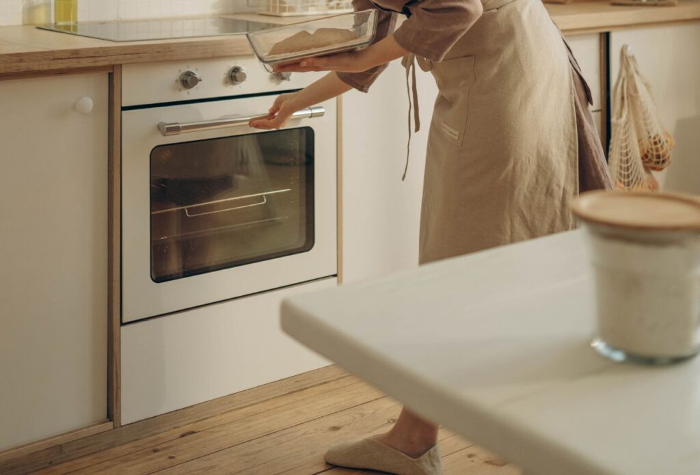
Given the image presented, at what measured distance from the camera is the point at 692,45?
2938mm

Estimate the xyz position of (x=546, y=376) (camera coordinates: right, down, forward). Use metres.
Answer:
(0.14, 0.10, 0.61)

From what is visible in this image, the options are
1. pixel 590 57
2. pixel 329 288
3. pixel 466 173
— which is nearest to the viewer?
pixel 329 288

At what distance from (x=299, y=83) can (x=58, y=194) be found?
63 centimetres

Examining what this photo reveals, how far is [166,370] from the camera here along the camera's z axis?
2.07 meters

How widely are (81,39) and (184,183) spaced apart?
0.38m

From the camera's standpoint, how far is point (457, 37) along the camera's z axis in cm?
136

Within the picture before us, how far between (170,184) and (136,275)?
0.71 feet

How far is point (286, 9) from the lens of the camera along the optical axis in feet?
8.37

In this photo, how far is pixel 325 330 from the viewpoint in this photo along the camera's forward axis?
2.27 feet

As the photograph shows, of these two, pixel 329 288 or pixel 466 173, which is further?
pixel 466 173

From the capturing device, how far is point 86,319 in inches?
76.2

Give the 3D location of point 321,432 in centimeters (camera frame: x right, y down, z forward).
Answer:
(-7, 46, 211)

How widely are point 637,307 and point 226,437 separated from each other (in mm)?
1599

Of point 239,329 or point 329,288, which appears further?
point 239,329

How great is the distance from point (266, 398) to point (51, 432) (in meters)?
0.55

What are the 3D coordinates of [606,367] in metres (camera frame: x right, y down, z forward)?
(0.18, 0.09, 0.63)

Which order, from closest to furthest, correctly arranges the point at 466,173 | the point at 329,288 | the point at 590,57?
the point at 329,288
the point at 466,173
the point at 590,57

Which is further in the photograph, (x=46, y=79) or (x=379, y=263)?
(x=379, y=263)

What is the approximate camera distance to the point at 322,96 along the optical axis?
5.72ft

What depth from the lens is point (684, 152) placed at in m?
2.98

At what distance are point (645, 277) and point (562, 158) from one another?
1.11 m

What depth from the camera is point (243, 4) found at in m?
2.65
